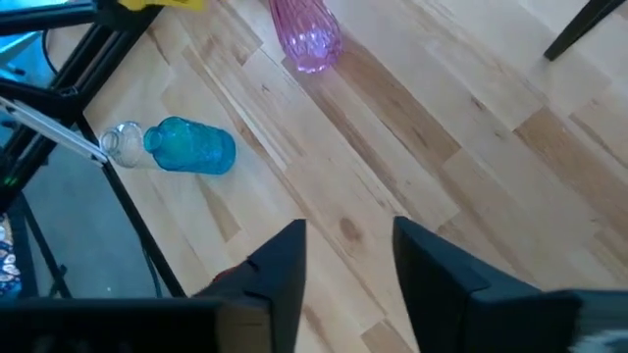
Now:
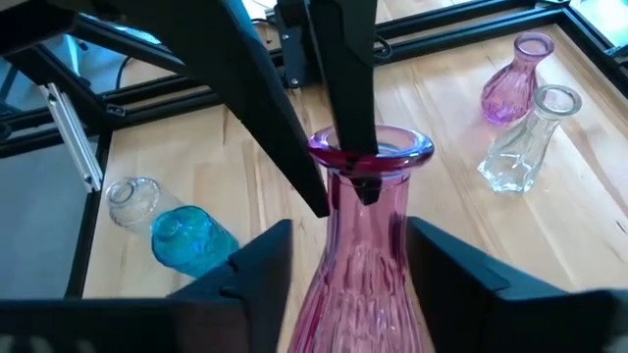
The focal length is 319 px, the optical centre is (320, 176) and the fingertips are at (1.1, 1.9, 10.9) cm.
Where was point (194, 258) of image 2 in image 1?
[196, 157]
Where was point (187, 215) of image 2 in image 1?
[167, 127]
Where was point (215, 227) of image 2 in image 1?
[193, 125]
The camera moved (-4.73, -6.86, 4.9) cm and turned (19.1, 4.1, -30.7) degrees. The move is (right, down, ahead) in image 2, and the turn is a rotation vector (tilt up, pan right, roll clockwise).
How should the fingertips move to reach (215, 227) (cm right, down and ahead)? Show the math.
In image 1: (193, 125)
Lens distortion: small
With the camera's turn undone = (193, 125) rotated by (-19.1, -4.1, 30.7) degrees = (188, 163)
Disparity in y = 163 - 227 = -64 px
Pixels from centre = 163 - 176 = -13 px
Depth = (focal length × move down - pixels from centre × move ahead) / disparity = (319 × (-6.86) - (-13) × 4.9) / (-64) = (-2188.34 - (-63.7)) / (-64) = -2124.64 / (-64) = 33.2 cm
Right of the camera = (x - centre x) × depth / focal length = (215 - 320) × 33.2 / 319 = -10.9 cm
Down from the camera = (y - centre y) × depth / focal length = (227 - 176) × 33.2 / 319 = 5.3 cm
Offset = (right, down, depth) - fingertips = (-10.9, 5.3, 33.2) - (1.1, 1.9, 10.9) = (-12.0, 3.4, 22.3) cm
Between the fingers? no
